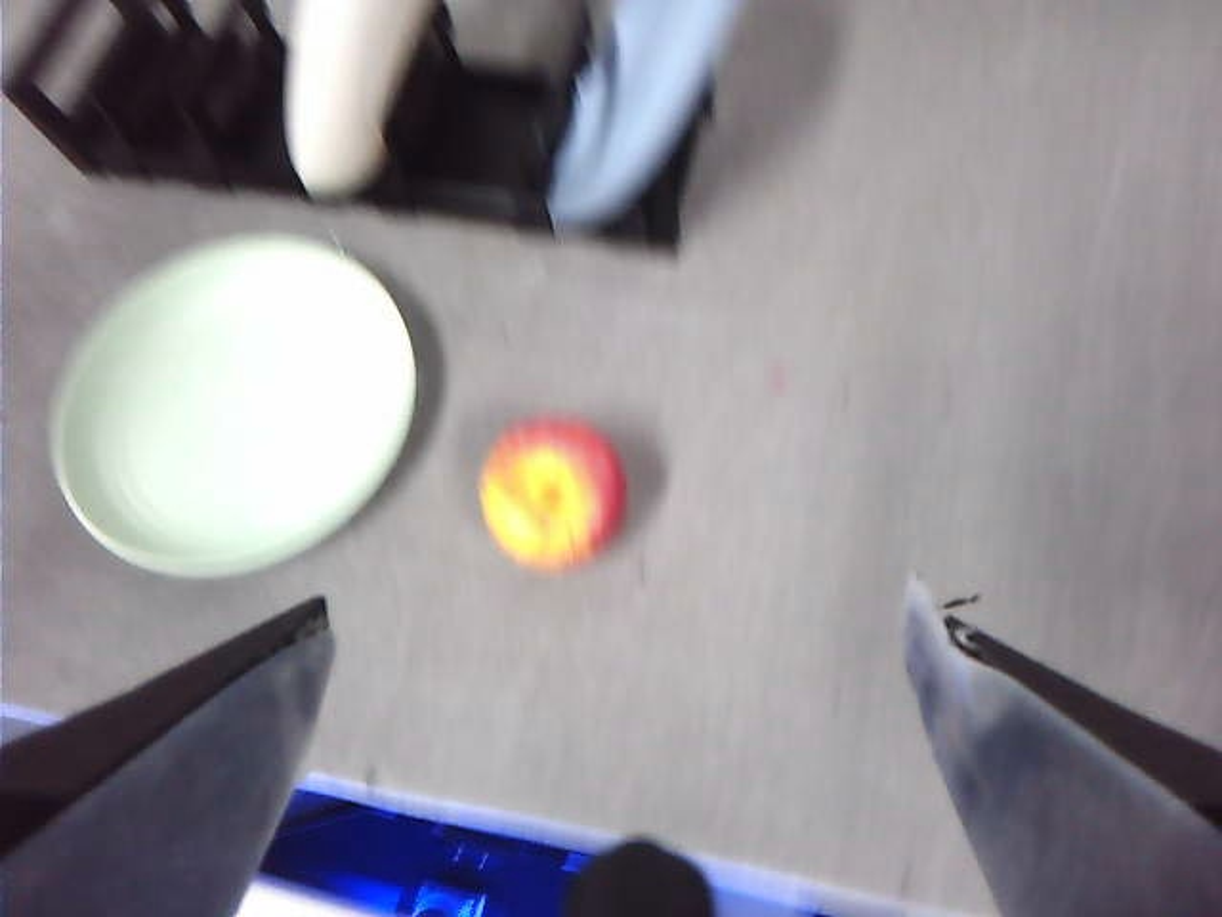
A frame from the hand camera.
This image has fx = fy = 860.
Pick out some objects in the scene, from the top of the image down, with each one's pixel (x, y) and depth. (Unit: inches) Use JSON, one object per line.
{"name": "black rack", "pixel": [170, 98], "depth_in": 22.0}
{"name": "light green bowl", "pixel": [239, 402], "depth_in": 19.3}
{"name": "red and yellow apple", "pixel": [552, 491], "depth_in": 15.6}

